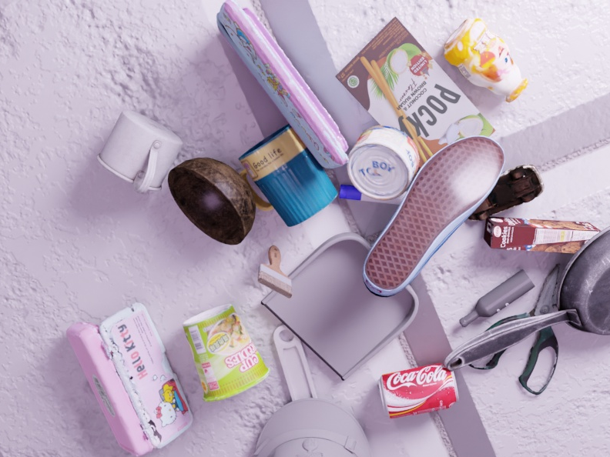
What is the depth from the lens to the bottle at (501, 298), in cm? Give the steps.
Opposite edges: (460, 325), (529, 277)
Real size across the line of sight ≈ 11.5 cm
Apparent size = √((529 - 460)² + (325 - 277)²) = 84 px
Focal length ≈ 710 px
Distance from the camera = focal length · real size / apparent size = 710 · 11.5 / 84 = 97.2 cm
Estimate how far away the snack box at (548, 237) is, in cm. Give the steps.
Opposite edges: (484, 228), (596, 234)
Real size across the line of sight ≈ 14.8 cm
Apparent size = √((596 - 484)² + (234 - 228)²) = 112 px
Distance from the camera = focal length · real size / apparent size = 710 · 14.8 / 112 = 93.8 cm
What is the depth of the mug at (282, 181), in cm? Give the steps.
Opposite edges: (260, 141), (317, 213)
Real size across the line of sight ≈ 11.6 cm
Apparent size = √((317 - 260)² + (213 - 141)²) = 92 px
Distance from the camera = focal length · real size / apparent size = 710 · 11.6 / 92 = 89.5 cm
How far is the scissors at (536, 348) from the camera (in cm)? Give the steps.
Opposite edges: (559, 265), (470, 366)
Real size across the line of sight ≈ 19.0 cm
Apparent size = √((559 - 470)² + (366 - 265)²) = 135 px
Distance from the camera = focal length · real size / apparent size = 710 · 19.0 / 135 = 99.9 cm
